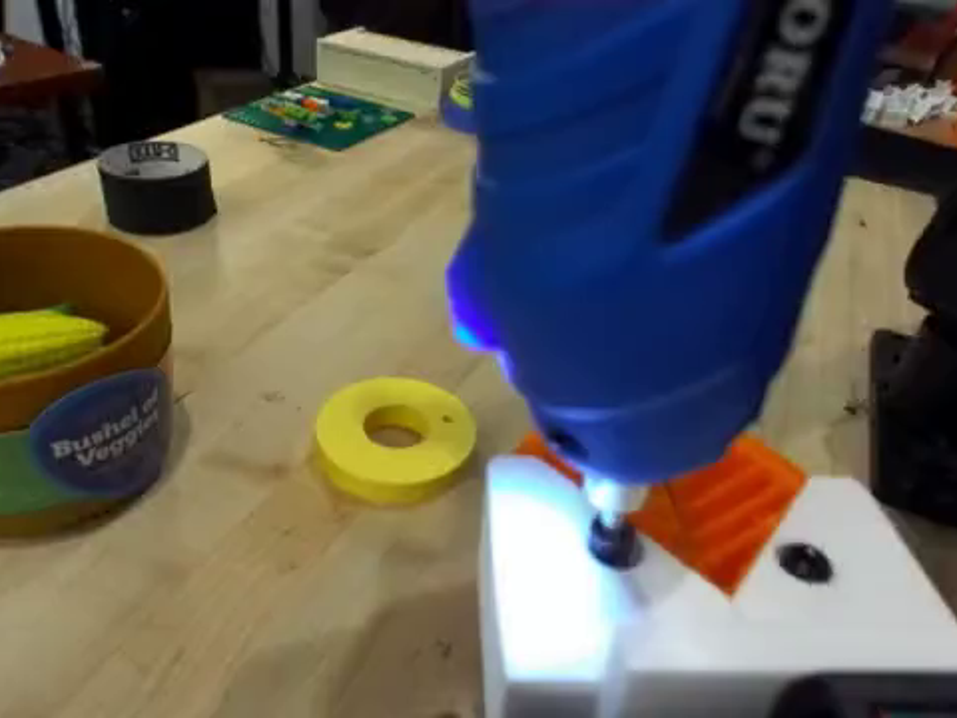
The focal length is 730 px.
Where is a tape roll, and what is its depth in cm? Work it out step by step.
Location: (158, 184)
Endpoints: (101, 196), (209, 178)
Size in the image = √((209 - 101)² + (196 - 178)²) = 109 px
Actual size ≈ 8.5 cm
Distance from the camera = focal length × actual size / size in the image = 730 × 8.5 / 109 = 56.9 cm
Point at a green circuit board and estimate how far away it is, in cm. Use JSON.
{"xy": [318, 114], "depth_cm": 85.5}
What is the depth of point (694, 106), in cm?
9.1
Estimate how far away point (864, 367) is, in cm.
52.7
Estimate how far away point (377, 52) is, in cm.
92.0
